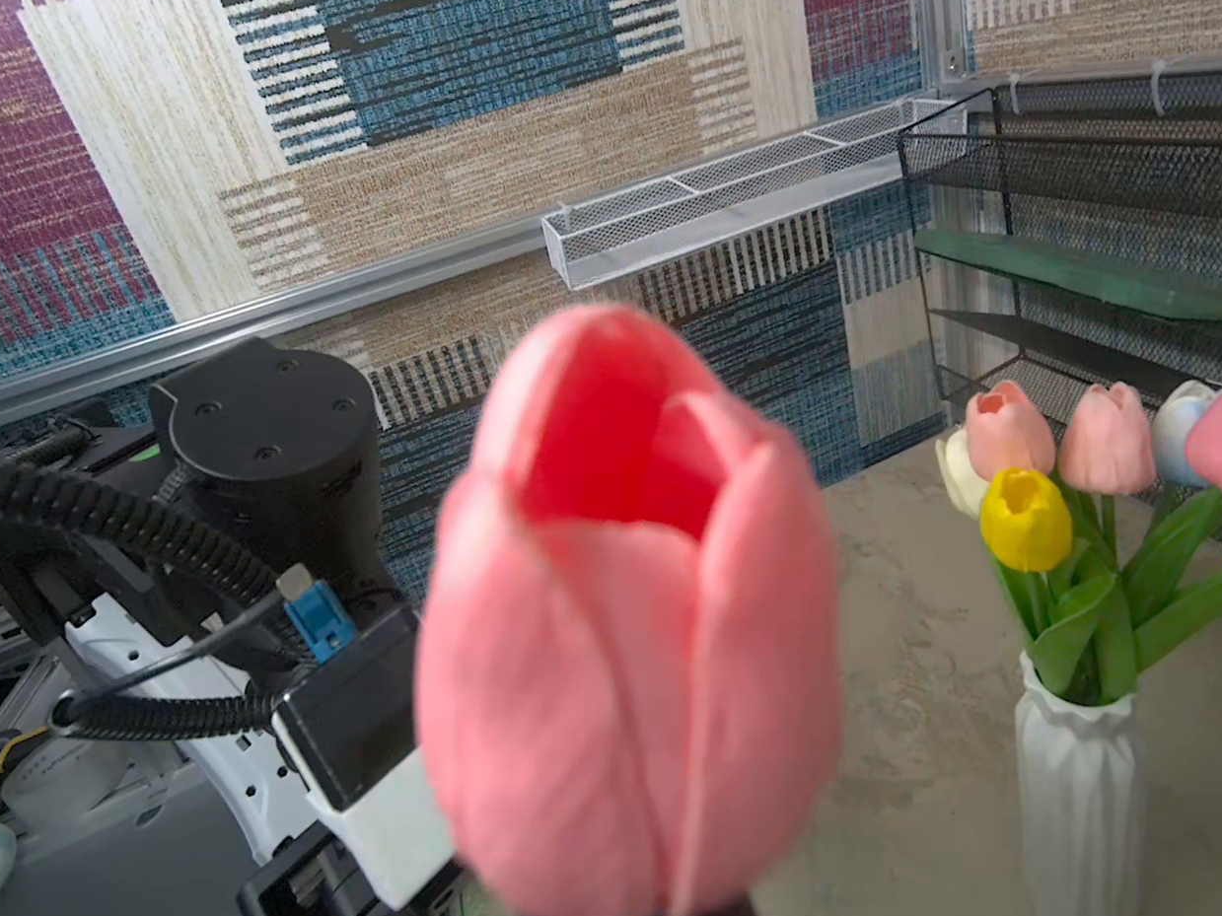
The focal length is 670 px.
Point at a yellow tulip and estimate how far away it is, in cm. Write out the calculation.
Pixel: (1025, 508)
Endpoints: (1026, 469), (1026, 571)
Apparent span = 571 - 469 = 102 px
True span ≈ 3.9 cm
Depth = focal length × true span / apparent span = 670 × 3.9 / 102 = 25.6 cm
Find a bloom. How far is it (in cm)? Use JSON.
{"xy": [1104, 442], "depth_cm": 28.2}
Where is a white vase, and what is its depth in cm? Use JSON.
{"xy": [1077, 746], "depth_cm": 33.7}
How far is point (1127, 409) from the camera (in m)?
0.282
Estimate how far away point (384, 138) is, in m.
0.620
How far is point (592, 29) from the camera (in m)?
0.650
